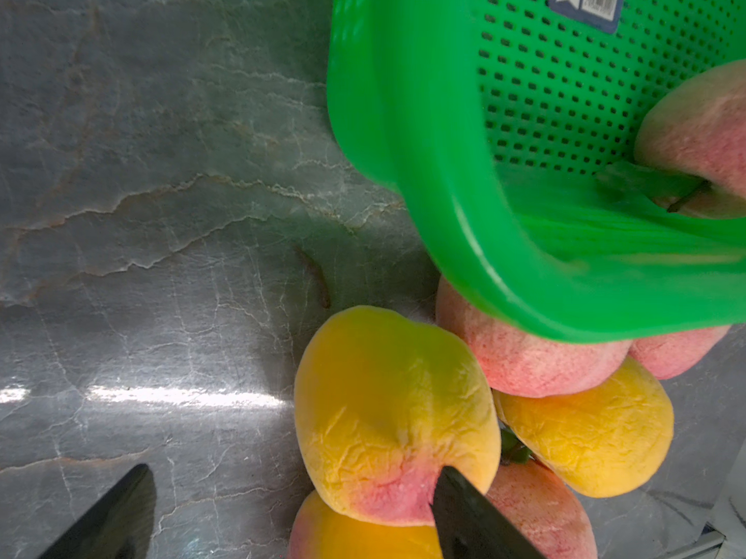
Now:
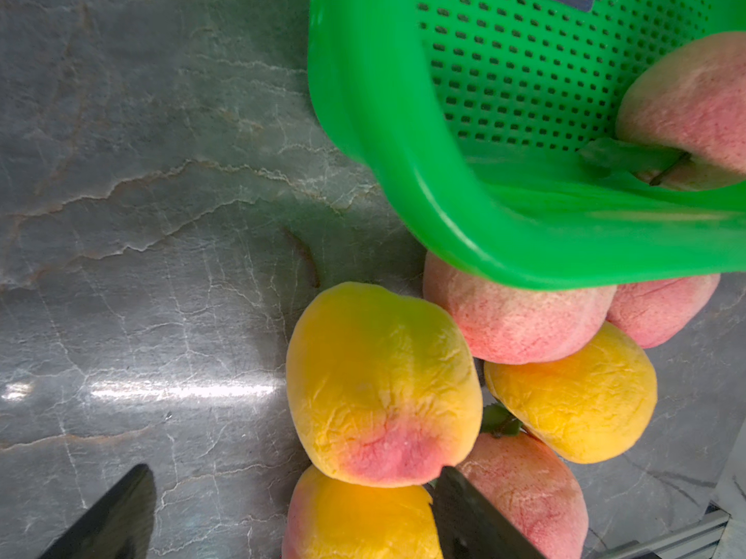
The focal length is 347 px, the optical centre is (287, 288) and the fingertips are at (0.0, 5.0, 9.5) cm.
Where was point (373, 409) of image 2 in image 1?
[389, 449]
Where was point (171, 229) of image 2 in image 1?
[179, 246]
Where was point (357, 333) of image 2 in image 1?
[373, 365]
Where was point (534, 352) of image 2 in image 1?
[553, 388]
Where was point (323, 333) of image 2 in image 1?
[336, 362]
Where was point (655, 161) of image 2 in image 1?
[673, 187]
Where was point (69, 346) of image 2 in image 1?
[67, 366]
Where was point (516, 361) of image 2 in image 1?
[534, 394]
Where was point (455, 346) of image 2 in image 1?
[475, 382]
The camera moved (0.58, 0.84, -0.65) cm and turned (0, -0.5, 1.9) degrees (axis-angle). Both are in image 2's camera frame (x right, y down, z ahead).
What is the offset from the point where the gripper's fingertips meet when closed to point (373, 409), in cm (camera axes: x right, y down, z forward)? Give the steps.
Match in image 1: (389, 449)
Lens distortion: small
Without the rotation = (389, 449) rotated by (0, 0.5, -1.9) degrees = (398, 446)
Shift in y = 446 − 409 = 37 px
Pixels from centre = 446 − 288 = 158 px
Depth = (focal length × move down − pixels from centre × move ahead) / shift = (347 × 0.84 − 158 × (-0.65)) / 37 = (291.48 − (-102.7)) / 37 = 394.18 / 37 = 10.7 cm
Right of the camera ≈ 2.6 cm
Down from the camera ≈ 3.5 cm
From the fingertips = (right, down, depth) − fingertips = (2.6, 3.5, 10.7) − (0.0, 5.0, 9.5) = (2.6, -1.5, 1.2) cm
Is that point where the fingertips would close? no
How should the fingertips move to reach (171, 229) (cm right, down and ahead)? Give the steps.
Match in image 1: (179, 246)
Lens distortion: small, but non-square pixels can throw off triangulation
Estimated depth ≈ 14.0 cm
Right of the camera ≈ -4.7 cm
Down from the camera ≈ -2.2 cm
From the fingertips = (right, down, depth) − fingertips = (-4.7, -2.2, 14.0) − (0.0, 5.0, 9.5) = (-4.7, -7.2, 4.5) cm
Is that point where the fingertips would close? no
